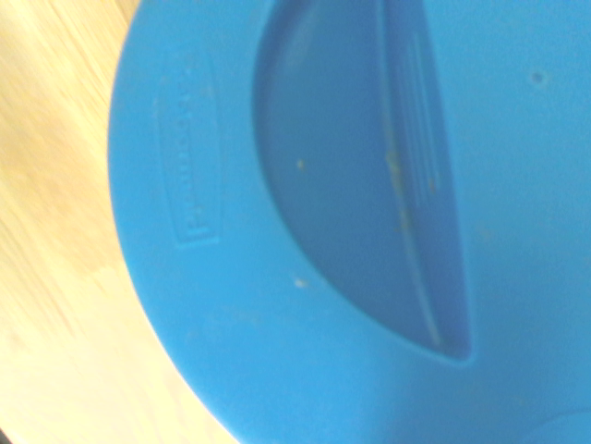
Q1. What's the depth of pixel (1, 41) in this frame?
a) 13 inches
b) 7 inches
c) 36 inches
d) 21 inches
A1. a) 13 inches

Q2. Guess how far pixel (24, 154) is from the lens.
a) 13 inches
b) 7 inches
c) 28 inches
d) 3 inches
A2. a) 13 inches

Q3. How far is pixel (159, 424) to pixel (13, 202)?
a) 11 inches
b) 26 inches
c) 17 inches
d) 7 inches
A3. d) 7 inches

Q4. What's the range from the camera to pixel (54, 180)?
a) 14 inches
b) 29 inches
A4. a) 14 inches

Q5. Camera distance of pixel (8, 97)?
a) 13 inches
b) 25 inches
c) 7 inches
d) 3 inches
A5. a) 13 inches

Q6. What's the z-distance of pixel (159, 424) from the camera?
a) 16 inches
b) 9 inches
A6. a) 16 inches

